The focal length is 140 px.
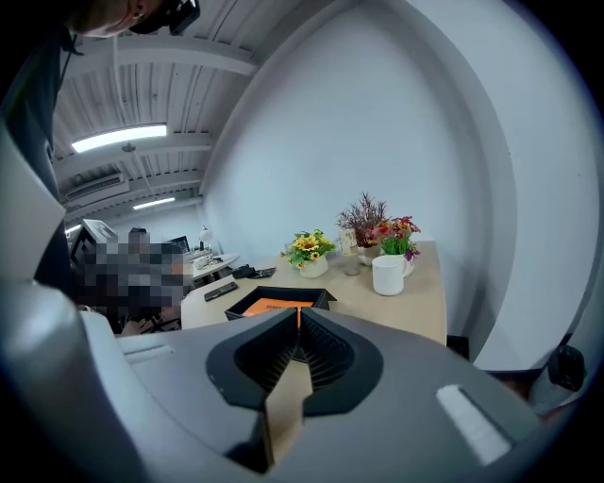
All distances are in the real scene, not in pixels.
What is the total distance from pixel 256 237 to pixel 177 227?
360.6 cm

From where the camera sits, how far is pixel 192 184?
12.240 ft

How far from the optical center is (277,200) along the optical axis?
4.638 ft

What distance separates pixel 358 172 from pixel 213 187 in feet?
10.022

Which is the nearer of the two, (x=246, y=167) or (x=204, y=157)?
(x=246, y=167)

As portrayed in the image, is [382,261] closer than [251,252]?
Yes

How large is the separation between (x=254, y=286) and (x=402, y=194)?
90.9cm

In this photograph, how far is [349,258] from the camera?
50.4cm

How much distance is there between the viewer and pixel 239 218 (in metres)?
2.163

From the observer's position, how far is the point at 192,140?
188.7 centimetres

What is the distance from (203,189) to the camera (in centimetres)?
338.8

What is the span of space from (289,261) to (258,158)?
140.2cm

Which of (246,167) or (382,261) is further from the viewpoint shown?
(246,167)

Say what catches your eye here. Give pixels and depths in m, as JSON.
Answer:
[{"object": "container", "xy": [248, 300], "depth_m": 0.347}]

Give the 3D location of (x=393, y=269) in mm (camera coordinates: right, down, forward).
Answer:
(235, 78, 324)

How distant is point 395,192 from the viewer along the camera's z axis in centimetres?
70.0

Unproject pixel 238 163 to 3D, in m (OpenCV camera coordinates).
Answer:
(-0.896, -1.068, 1.784)

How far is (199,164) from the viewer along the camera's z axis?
299.7cm
